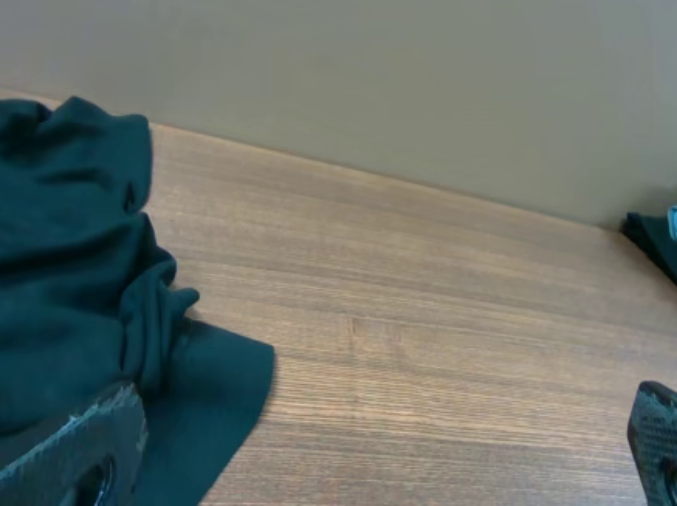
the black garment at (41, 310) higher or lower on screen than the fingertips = higher
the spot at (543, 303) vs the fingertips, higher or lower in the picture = higher
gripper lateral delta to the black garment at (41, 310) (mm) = left by 165
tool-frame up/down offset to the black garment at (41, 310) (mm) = down by 66
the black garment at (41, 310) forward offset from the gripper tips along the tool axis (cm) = 12.3
